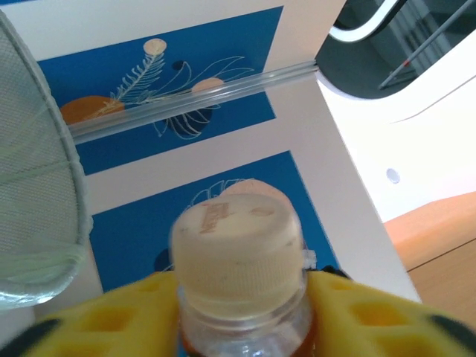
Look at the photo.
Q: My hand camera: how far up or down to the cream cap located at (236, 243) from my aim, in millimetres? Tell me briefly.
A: Should be 31 mm up.
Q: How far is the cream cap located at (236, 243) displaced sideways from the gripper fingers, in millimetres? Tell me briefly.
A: About 2 mm left, I think.
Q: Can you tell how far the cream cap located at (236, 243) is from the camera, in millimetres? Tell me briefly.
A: Roughly 64 mm from the viewpoint.
